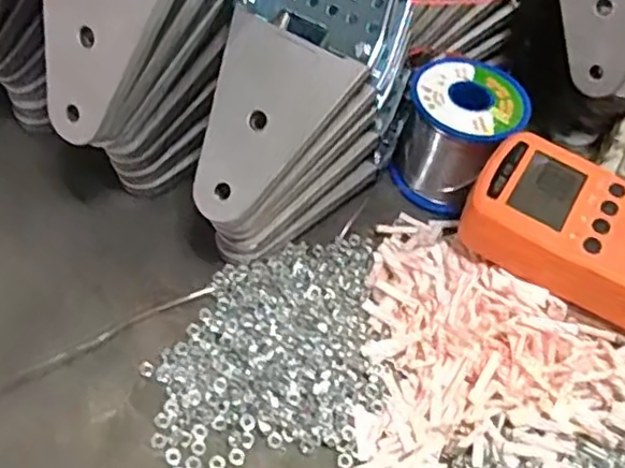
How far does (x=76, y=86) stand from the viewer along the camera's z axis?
0.311m

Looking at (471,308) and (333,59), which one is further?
(471,308)

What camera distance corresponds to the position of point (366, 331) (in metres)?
0.345

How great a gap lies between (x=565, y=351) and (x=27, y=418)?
24.8 centimetres

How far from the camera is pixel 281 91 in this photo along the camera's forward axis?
31.3cm

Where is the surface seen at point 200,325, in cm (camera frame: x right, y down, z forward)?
(-5.5, 4.5, 34.6)

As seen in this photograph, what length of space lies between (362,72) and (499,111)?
0.347ft

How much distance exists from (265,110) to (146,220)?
110mm

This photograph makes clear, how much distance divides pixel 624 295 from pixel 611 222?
37 millimetres

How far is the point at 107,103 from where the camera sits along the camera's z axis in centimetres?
30.4

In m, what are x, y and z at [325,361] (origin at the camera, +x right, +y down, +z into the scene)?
(0.006, 0.061, 0.337)

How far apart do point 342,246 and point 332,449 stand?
0.364 ft

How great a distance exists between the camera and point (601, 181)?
0.346 m

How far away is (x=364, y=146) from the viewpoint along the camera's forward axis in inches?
14.76

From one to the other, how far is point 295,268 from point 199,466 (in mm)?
108

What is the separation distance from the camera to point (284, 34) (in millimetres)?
311

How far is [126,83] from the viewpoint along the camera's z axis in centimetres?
30.4

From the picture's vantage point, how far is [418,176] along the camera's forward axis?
0.409 metres

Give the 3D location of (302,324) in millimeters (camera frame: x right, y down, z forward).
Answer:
(-5, 44, 343)

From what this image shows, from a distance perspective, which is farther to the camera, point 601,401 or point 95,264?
point 95,264
